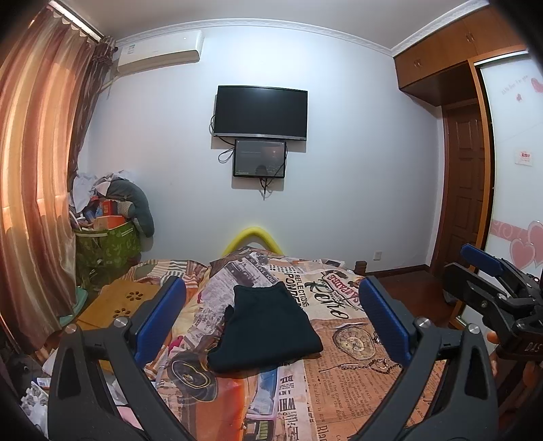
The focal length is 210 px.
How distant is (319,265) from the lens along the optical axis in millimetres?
943

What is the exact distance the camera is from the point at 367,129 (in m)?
1.63

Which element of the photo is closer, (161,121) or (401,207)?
(161,121)

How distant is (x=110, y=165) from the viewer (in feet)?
4.66

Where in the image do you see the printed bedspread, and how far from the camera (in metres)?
[356, 369], 0.348 metres

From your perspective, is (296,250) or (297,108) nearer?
(297,108)

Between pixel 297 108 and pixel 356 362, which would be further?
pixel 297 108

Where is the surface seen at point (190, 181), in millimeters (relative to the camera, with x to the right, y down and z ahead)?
(-652, -298, 1559)

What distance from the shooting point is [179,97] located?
4.591ft

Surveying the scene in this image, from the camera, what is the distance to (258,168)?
5.004 ft

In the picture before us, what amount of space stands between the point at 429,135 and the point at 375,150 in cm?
88.0

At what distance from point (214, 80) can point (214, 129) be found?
1.572 ft

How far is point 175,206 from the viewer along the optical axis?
5.178 feet

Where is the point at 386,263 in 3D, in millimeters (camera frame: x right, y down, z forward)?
(1227, 471, 1953)

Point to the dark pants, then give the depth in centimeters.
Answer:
[263, 327], 45.6 centimeters

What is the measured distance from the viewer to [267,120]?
1.46 metres

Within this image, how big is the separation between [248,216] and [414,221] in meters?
1.75

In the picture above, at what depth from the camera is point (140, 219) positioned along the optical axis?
141.7 centimetres

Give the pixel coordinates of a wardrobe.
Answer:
(502, 152)

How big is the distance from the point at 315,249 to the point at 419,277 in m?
1.33
